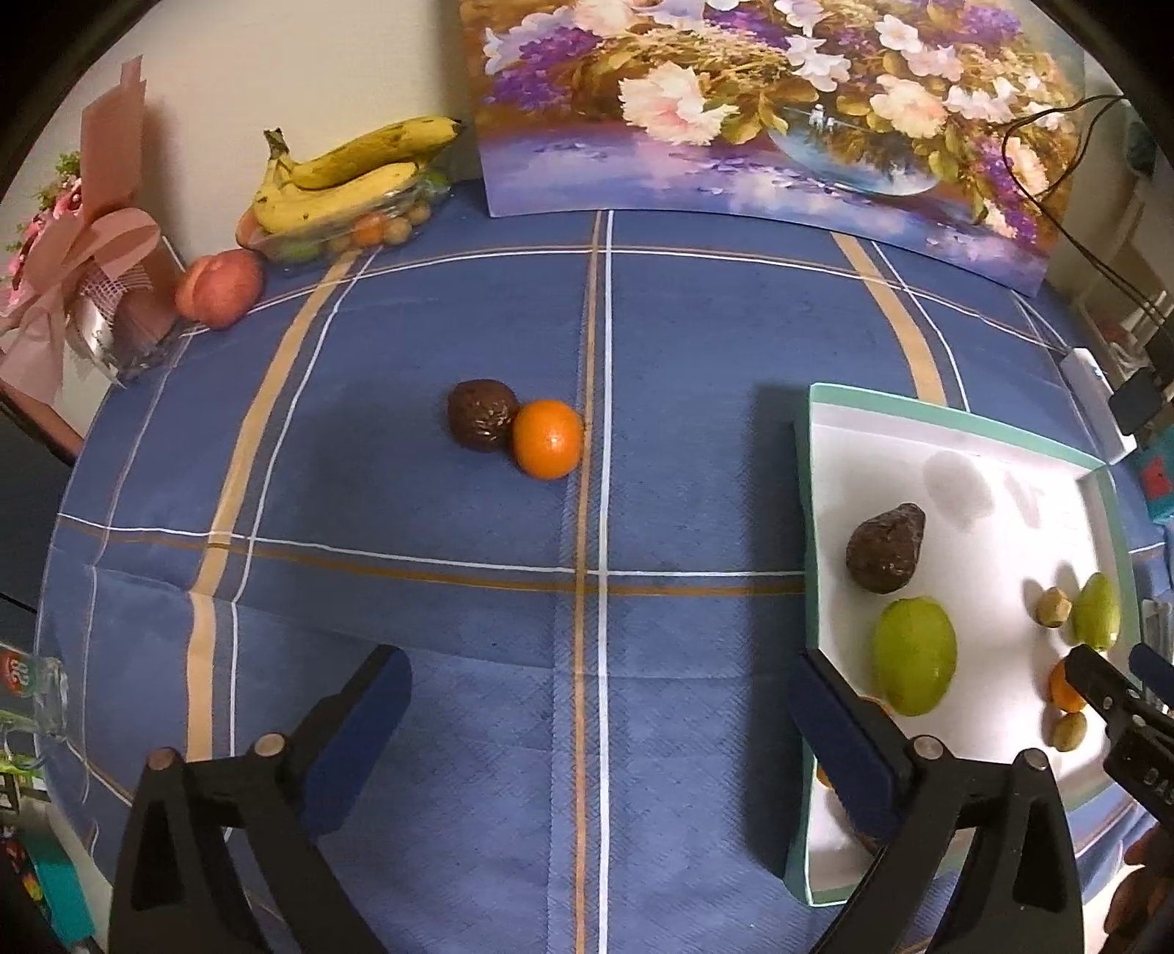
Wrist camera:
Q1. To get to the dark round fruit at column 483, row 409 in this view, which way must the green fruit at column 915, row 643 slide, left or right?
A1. Left

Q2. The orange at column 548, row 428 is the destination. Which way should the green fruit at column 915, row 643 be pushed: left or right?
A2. Left

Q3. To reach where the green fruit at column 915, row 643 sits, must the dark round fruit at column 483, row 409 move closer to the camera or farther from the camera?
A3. Closer

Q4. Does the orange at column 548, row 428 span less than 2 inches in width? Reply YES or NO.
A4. YES

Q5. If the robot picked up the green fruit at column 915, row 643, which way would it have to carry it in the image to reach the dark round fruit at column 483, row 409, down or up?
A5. Up

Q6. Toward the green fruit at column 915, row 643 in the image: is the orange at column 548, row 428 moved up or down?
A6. Down

